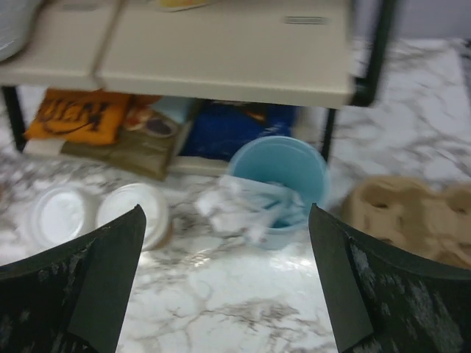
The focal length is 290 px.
Passing an item from the spot of the white lid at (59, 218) to the spot of the light-blue cup, which image direction does it move: left or right?
Answer: right
Want the white lid closer to the image centre? Push it from which side, right or left?
Answer: left
